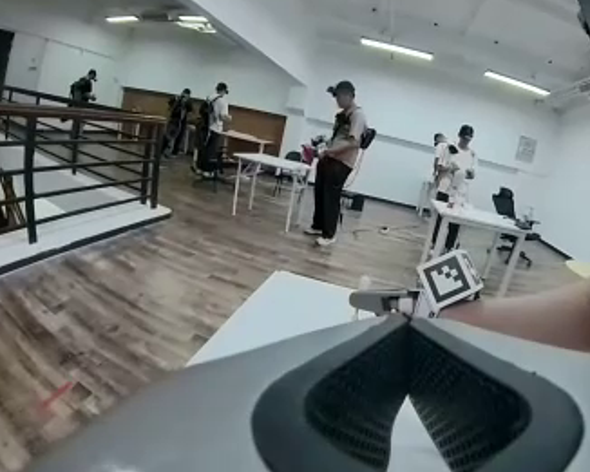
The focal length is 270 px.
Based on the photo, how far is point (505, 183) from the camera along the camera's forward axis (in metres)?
4.210

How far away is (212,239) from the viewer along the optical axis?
2.788 m

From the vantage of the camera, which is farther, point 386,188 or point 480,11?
point 386,188

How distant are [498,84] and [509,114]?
678 millimetres

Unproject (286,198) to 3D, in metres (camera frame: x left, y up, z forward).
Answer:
(0.148, 0.627, 4.706)

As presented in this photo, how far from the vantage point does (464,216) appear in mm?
2002

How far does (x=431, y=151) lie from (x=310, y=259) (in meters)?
3.617

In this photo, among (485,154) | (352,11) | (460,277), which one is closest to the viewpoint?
(460,277)

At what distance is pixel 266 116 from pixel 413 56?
332.7cm

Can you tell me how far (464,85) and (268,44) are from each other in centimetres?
367.1

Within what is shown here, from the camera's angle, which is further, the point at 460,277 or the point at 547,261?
the point at 547,261

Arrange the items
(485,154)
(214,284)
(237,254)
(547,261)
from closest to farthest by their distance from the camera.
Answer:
(214,284) < (237,254) < (547,261) < (485,154)

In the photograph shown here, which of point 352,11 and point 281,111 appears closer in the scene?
point 352,11

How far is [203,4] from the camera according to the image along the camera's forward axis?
88.50 inches

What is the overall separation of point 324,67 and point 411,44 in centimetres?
186.3

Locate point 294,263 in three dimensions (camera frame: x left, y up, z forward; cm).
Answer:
(1.2, -24.8, 261.0)

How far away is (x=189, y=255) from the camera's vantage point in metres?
2.430

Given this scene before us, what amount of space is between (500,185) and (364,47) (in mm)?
4004

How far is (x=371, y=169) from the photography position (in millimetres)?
5208

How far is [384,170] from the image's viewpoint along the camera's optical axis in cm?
512.0

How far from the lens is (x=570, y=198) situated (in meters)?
3.100

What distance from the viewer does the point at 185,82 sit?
6.170m

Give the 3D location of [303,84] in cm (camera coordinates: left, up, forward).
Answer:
(-0.2, 294.7, 498.6)
